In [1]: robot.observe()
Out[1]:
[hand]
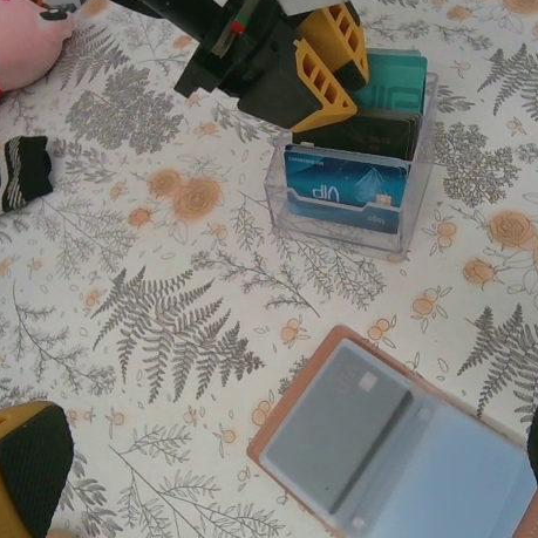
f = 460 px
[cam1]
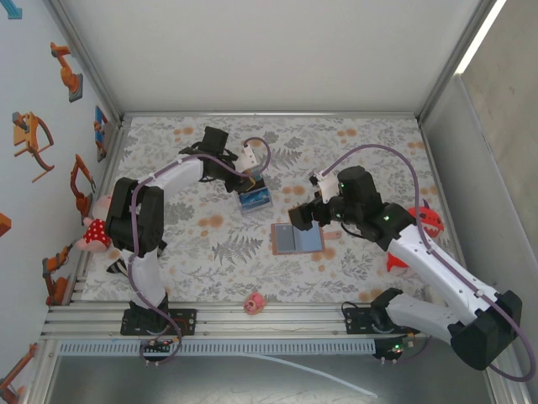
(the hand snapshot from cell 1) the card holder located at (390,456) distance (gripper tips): 20.4 centimetres
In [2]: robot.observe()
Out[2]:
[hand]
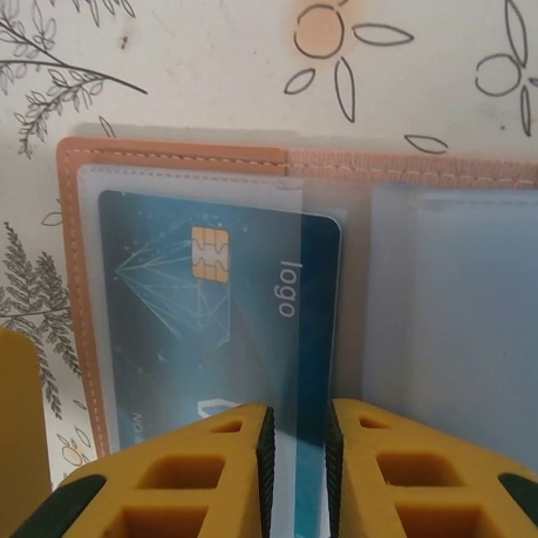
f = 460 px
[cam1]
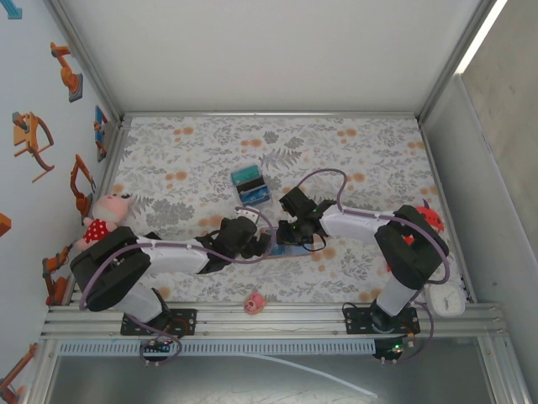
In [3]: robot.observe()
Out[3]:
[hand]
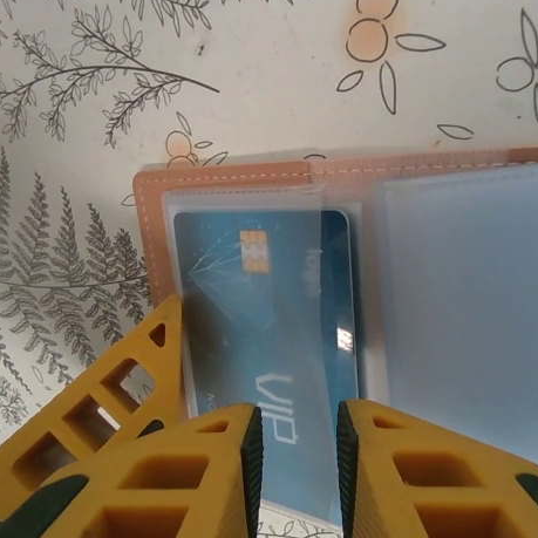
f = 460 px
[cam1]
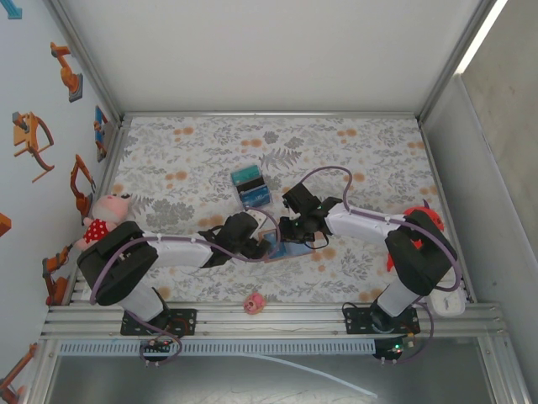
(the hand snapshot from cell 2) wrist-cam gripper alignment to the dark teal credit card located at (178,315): left 2.7 centimetres, up 1.5 centimetres
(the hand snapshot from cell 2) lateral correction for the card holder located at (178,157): left
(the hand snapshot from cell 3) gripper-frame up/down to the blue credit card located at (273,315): up 0.5 centimetres
